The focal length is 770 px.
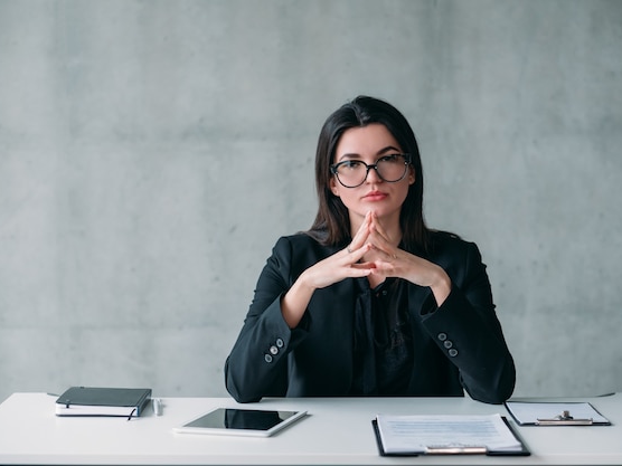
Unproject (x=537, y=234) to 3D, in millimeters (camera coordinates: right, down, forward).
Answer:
(1143, 6, 3854)

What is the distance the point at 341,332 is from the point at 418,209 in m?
0.49

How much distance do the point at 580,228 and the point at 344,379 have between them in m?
2.04

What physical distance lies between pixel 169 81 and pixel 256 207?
77 centimetres

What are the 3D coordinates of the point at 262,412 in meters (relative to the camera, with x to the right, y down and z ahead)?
(-0.13, 0.47, 2.02)

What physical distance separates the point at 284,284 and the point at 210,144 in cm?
162

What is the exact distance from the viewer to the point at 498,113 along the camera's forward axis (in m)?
3.83

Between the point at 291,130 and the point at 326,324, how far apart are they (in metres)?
1.73

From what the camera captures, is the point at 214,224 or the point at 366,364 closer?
the point at 366,364

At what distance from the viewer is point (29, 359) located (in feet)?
13.1

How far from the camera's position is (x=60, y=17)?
12.7 ft

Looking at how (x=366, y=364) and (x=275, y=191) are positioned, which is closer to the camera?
(x=366, y=364)

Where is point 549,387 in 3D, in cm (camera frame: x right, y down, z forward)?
(122, 79, 391)

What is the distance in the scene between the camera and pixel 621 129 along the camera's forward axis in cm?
382

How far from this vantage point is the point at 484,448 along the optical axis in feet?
5.53

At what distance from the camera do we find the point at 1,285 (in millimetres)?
3945

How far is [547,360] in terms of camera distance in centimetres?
390

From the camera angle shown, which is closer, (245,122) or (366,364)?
(366,364)

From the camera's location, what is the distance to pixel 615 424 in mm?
1903

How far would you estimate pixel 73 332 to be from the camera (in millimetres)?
3965

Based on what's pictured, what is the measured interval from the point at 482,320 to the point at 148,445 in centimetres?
101
